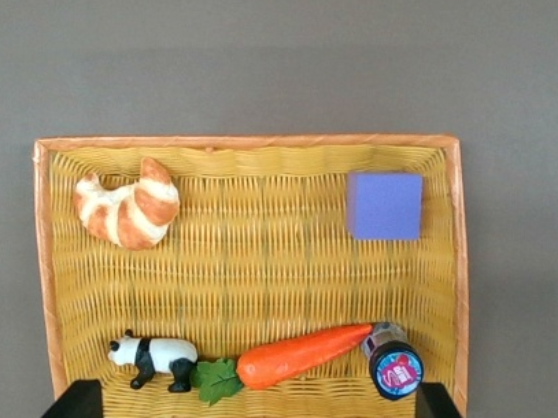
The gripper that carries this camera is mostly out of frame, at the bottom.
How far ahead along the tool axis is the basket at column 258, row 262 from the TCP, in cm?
roughly 39 centimeters
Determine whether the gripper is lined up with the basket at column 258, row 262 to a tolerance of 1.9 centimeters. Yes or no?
no
